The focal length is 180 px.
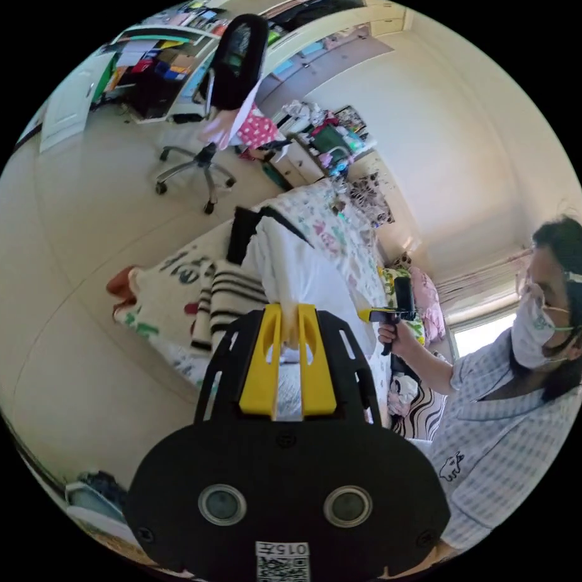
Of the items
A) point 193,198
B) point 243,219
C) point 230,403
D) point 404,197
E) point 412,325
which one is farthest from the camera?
point 404,197

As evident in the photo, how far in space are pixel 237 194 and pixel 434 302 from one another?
7.244 feet

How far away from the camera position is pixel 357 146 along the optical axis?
151.5cm

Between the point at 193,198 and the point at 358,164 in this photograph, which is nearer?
the point at 193,198

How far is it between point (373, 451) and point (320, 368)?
42 millimetres

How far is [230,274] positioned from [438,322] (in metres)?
2.062

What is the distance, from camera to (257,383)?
0.068 m

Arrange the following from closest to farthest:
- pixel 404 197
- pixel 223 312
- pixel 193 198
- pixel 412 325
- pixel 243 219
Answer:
pixel 223 312, pixel 243 219, pixel 193 198, pixel 412 325, pixel 404 197

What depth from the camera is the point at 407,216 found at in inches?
75.92

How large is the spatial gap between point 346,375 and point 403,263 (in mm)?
2512

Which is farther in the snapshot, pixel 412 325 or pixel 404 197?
pixel 404 197

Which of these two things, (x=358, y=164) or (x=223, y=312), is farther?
(x=358, y=164)

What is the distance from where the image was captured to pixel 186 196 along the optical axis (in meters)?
0.933

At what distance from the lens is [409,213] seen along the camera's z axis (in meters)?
1.901

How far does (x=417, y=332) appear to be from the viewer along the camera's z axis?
1.380 meters

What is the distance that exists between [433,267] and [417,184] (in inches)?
48.15

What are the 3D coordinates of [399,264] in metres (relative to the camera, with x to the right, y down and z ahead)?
(1.437, -0.362, 2.095)

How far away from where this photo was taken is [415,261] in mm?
2188

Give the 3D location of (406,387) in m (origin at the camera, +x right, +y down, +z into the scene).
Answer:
(0.824, 0.671, 0.981)

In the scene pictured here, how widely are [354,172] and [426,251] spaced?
1.462m

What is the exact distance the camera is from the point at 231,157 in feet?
4.565

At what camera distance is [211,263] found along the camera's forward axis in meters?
0.367

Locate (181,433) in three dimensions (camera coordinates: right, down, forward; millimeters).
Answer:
(-38, 49, 42)
